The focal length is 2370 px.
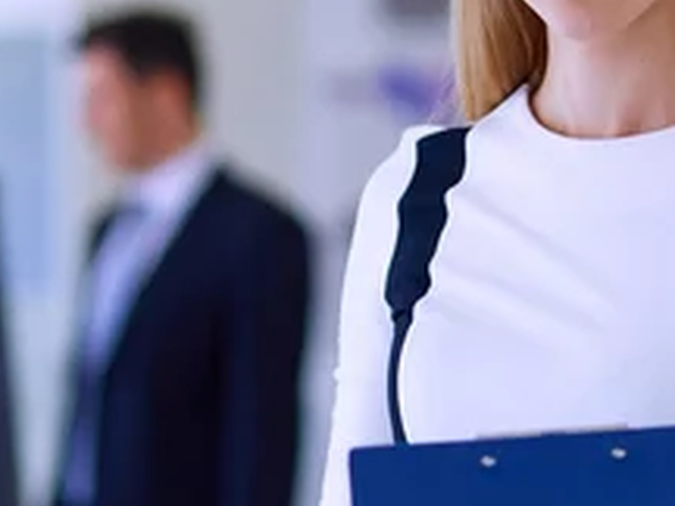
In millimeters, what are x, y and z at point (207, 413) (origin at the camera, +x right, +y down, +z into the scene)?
(-222, 276, 4064)

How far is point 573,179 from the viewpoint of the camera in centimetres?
162

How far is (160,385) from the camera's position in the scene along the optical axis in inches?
158

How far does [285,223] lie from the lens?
4.05 metres

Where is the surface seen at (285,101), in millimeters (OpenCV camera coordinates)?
(-155, -455, 7136)

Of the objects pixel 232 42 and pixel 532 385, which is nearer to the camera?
pixel 532 385

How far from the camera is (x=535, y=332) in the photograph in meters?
1.57

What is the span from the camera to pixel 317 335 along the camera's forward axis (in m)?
6.86

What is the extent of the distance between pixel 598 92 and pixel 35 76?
497 inches

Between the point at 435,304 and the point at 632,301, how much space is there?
5.9 inches

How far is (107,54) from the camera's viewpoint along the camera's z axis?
4.37 m

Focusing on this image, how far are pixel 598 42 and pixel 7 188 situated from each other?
11.6 m

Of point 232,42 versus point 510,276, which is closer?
point 510,276

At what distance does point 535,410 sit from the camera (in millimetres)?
1565

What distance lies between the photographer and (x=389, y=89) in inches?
269

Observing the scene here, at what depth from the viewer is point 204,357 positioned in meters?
4.03

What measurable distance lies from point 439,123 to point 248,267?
221 centimetres

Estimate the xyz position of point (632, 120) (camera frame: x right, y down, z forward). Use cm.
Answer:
(20, -9, 164)

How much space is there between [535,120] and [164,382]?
7.78ft

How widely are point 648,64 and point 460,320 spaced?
0.72 ft
